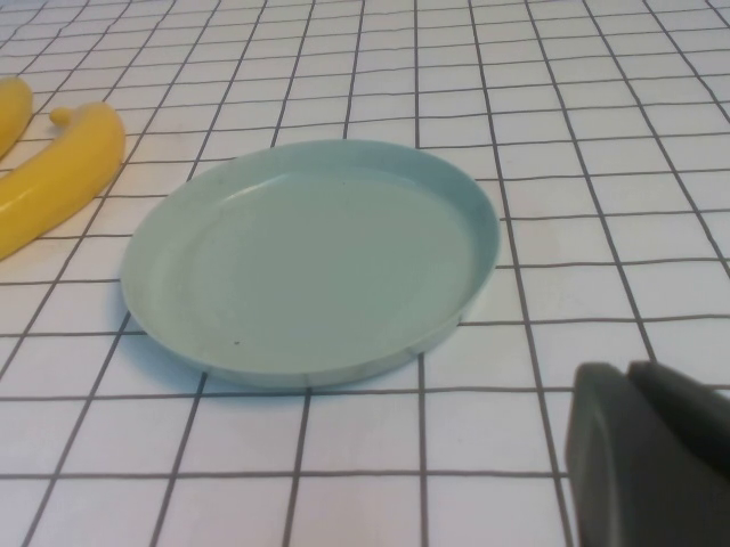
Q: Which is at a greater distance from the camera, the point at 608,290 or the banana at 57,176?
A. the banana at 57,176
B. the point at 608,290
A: A
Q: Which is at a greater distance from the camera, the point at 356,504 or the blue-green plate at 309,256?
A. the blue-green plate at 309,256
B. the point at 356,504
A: A
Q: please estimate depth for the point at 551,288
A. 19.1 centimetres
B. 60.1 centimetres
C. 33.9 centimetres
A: C
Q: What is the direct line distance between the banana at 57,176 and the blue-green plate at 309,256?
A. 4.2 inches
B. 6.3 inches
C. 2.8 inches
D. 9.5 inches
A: B
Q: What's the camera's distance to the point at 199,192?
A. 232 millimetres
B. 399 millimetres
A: B
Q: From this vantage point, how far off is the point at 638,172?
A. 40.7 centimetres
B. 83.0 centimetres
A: A
